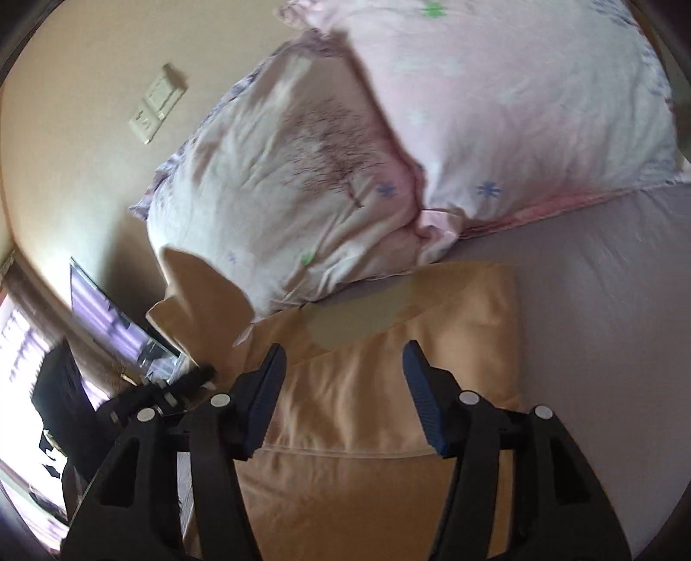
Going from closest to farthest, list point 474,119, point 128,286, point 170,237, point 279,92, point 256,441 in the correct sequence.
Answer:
point 256,441, point 474,119, point 279,92, point 170,237, point 128,286

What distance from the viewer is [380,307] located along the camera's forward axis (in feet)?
1.05

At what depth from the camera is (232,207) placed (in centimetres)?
31.5

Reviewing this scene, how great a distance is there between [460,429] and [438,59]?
0.900 ft

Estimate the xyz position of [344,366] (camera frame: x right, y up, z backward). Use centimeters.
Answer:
(-0.3, -9.7, -29.1)

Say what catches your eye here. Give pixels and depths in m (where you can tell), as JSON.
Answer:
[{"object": "bed", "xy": [605, 310]}, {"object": "pink pillow", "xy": [518, 95], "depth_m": 0.150}, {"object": "white pillow", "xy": [268, 185], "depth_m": 0.287}]

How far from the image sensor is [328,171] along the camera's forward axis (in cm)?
26.8

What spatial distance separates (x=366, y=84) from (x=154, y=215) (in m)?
0.43

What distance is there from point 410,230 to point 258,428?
0.850 feet

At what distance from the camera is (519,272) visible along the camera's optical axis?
0.23 metres

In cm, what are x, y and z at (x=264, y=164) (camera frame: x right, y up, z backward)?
(-9.6, 13.3, -27.5)

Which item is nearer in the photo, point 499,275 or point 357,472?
point 357,472

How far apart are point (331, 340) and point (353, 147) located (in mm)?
226

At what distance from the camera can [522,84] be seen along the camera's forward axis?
14.1cm

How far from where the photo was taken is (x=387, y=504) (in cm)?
15.8

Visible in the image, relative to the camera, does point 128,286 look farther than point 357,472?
Yes

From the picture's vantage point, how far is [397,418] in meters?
0.21

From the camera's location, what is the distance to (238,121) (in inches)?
10.38
